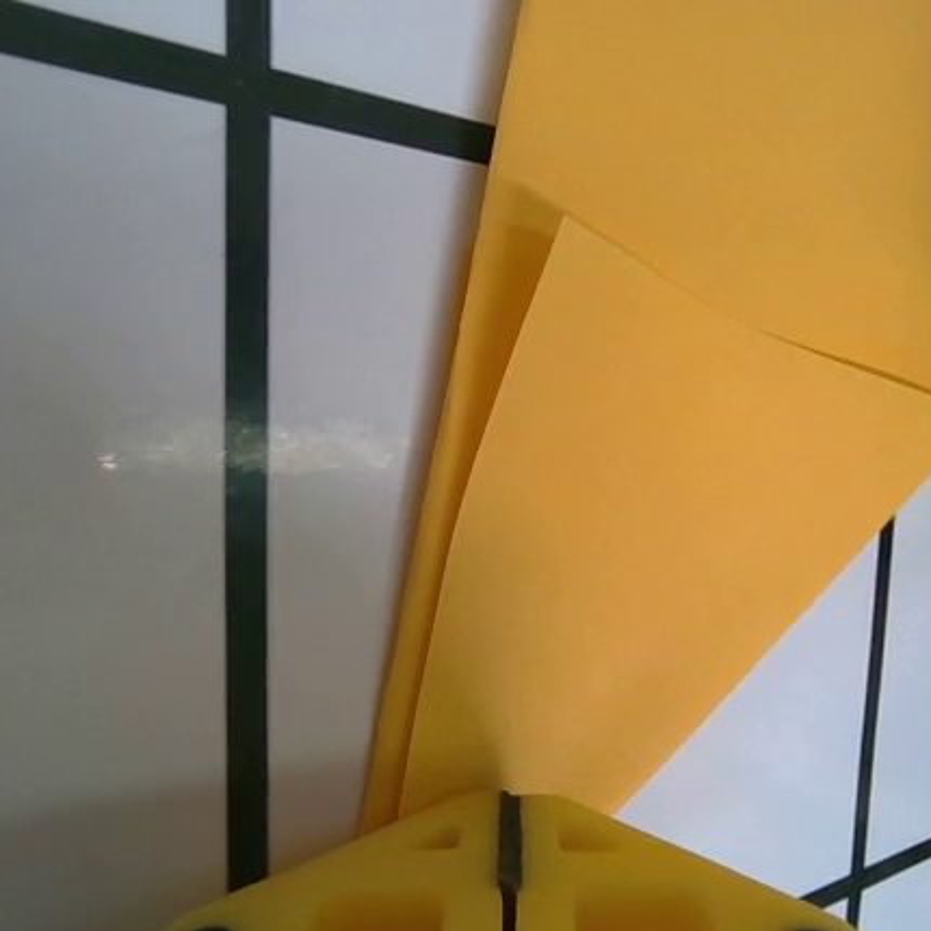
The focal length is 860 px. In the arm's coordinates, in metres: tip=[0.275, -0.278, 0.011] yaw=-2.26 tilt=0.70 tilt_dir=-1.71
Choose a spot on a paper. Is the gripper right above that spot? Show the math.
Paper: pixel (719, 434)
Where the gripper would land: (496, 826)
Gap right in the picture ≈ 0.033 m
Gap up in the picture ≈ 0.044 m
Picture right, in the arm's axes = (cos(yaw), sin(yaw)) = (cos(-2.26), sin(-2.26)) = (-0.636, -0.772)
Picture up, in the arm's axes = (-sin(yaw), cos(yaw)) = (0.772, -0.636)
Move = gap right · picture right + gap up · picture up = 0.033 · (-0.636, -0.772) + 0.044 · (0.772, -0.636) = (0.013, -0.053) m
Goal = tip + move = (0.275, -0.278) + (0.013, -0.053) = (0.288, -0.331) m
Distance to move = √(0.013² + (-0.053)²) = 0.055 m
Lined up (within 0.02 m)? 0.055 ≥ 0.02, so no
